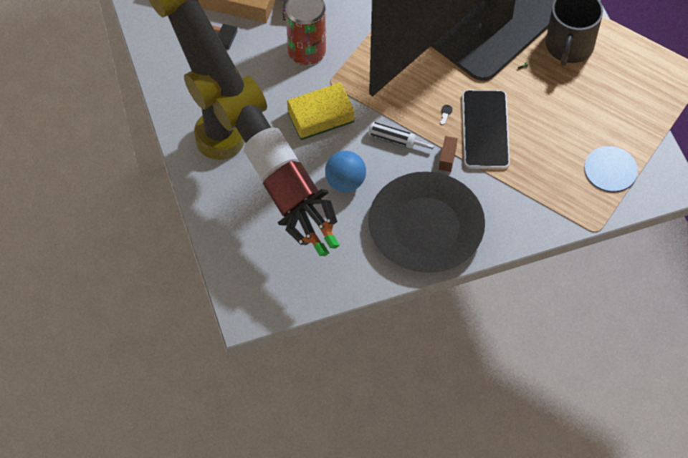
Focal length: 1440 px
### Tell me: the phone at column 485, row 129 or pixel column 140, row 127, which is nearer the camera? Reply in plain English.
It looks like the phone at column 485, row 129 is nearer.

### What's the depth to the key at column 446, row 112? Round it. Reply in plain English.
It's roughly 2.4 m from the lens.

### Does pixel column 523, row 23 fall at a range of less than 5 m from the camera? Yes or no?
yes

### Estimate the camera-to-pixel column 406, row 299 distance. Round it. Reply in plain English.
Its depth is about 2.3 m.

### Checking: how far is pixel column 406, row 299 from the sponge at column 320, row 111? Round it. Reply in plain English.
It comes to 0.4 m.

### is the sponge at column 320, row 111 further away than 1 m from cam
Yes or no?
yes

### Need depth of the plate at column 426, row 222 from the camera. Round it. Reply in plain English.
About 2.3 m.

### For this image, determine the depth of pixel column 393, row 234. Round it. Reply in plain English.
Close to 2.3 m.

